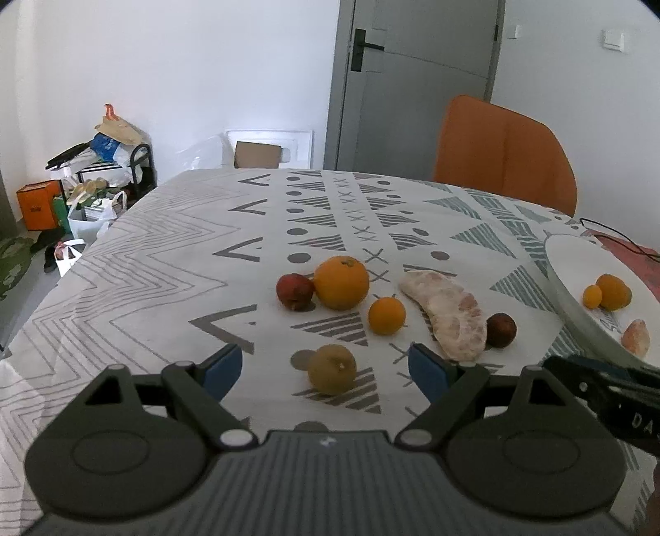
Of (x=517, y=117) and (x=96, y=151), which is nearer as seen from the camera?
(x=517, y=117)

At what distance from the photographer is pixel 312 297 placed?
223mm

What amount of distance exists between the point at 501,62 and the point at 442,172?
1.31 m

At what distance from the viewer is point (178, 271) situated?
0.757ft

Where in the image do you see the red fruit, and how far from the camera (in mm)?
[294,290], 203 mm

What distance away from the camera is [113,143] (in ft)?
4.08

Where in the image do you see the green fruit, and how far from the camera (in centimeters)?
(332,367), 15.5 centimeters

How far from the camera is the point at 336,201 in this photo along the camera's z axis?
0.36 metres

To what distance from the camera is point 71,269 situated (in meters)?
0.22

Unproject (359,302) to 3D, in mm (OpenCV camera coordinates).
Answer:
(22, 19, 213)

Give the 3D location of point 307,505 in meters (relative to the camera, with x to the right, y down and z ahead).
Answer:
(-0.003, 0.038, 0.041)

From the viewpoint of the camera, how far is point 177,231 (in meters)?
0.28

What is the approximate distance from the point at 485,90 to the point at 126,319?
1.89 meters

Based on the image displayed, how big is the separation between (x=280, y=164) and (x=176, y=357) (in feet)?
5.14

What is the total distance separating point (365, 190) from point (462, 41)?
1537mm

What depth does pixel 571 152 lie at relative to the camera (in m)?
0.85

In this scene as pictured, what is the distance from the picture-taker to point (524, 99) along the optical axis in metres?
1.08

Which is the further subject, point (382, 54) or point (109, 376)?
point (382, 54)

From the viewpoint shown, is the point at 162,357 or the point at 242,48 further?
the point at 242,48
